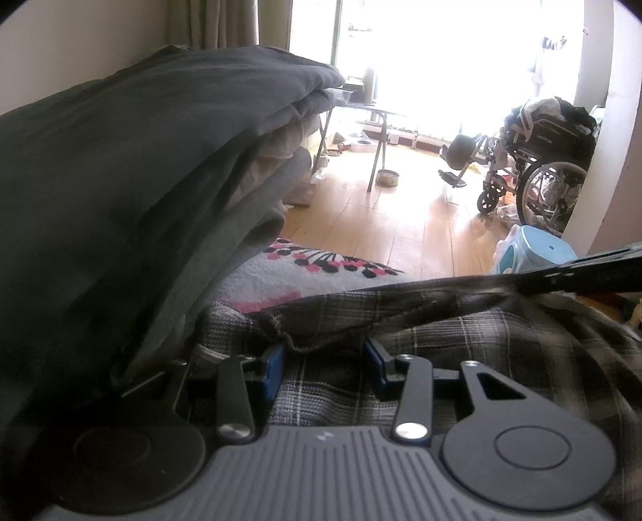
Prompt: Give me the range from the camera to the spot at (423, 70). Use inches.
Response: 92

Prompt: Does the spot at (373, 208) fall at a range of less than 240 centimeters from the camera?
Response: yes

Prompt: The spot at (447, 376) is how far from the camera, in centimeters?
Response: 8

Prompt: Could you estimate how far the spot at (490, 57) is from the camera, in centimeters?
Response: 202

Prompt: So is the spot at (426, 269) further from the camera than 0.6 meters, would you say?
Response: yes

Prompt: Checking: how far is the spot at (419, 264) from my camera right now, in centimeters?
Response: 120

